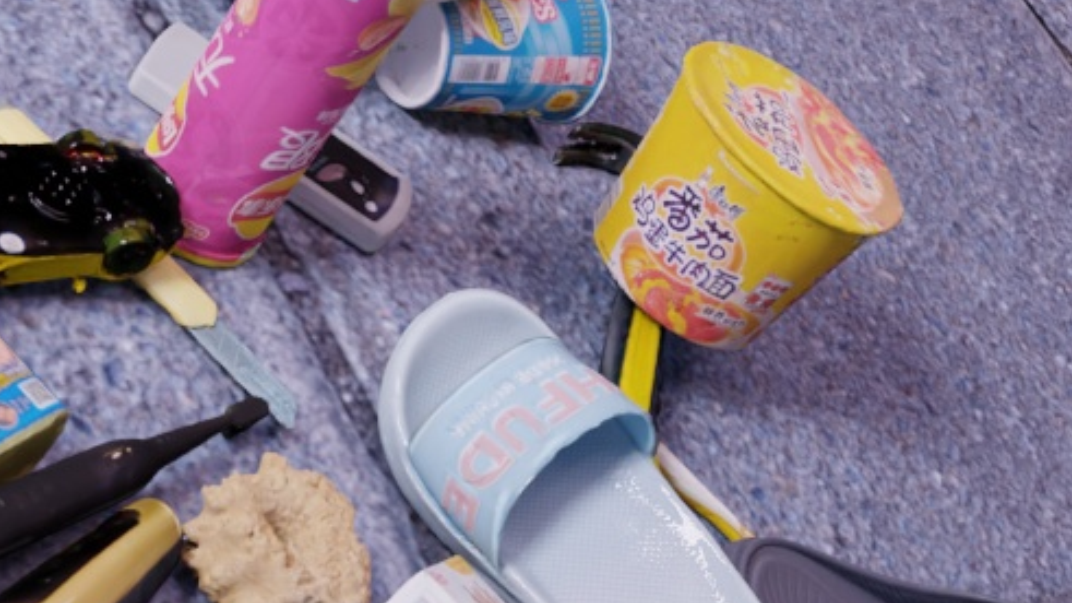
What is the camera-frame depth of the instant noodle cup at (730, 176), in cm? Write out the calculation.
Edges: (634, 304), (834, 103)
Real span across the view: about 14.9 cm
Span in the image = sqrt((834 - 634)^2 + (304 - 103)^2) = 284 px
Focal length: about 2000 px
Distance from the camera = focal length * real span / span in the image = 2000 * 14.9 / 284 = 104.9 cm
